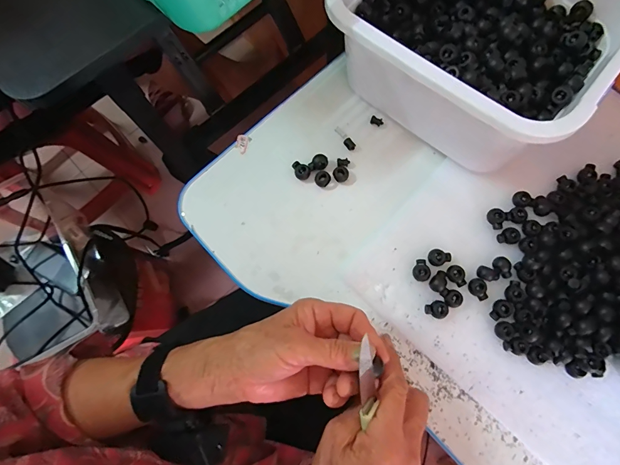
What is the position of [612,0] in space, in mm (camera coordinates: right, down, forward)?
(274, -210, 308)

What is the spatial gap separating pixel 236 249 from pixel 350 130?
0.628 ft

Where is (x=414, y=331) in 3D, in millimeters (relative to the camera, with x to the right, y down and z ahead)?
(107, 101, 353)

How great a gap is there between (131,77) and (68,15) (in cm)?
37.0

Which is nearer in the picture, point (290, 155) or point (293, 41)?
point (290, 155)

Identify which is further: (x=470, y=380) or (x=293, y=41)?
(x=293, y=41)

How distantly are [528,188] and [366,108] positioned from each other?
0.203 metres

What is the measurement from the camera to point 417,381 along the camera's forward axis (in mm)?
348

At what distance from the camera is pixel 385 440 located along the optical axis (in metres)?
0.240

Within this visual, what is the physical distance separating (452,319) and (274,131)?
28.5 cm

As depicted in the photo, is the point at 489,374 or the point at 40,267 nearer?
the point at 489,374

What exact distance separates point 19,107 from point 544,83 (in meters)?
0.761

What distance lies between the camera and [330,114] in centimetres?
41.7

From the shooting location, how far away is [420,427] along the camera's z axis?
0.865 feet

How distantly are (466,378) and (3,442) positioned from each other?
1.261ft

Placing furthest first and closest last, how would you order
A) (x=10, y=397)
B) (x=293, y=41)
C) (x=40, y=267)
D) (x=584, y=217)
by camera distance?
(x=40, y=267), (x=293, y=41), (x=584, y=217), (x=10, y=397)

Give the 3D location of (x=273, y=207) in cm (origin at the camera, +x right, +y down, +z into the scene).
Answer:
(-4.1, -2.9, 40.0)

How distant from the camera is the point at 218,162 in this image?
16.31 inches

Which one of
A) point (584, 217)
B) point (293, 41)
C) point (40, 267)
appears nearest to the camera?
point (584, 217)

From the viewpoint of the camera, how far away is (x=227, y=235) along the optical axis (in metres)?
0.392

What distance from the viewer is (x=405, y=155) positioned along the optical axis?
40.7 cm

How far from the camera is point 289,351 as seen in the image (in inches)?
10.21

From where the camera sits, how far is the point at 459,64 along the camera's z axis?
318 millimetres
